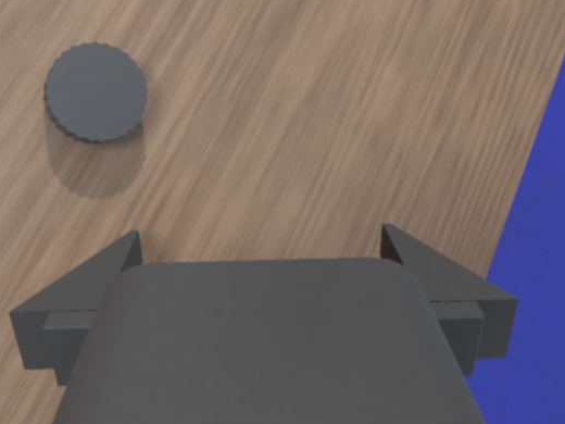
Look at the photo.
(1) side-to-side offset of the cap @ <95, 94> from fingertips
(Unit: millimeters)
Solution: left by 52 mm
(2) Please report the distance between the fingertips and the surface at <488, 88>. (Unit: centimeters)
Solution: ~16 cm
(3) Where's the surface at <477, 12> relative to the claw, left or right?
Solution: right
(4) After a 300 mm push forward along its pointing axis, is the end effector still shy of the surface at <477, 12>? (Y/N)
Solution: N
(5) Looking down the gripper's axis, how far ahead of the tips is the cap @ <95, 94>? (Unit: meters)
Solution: ~0.02 m
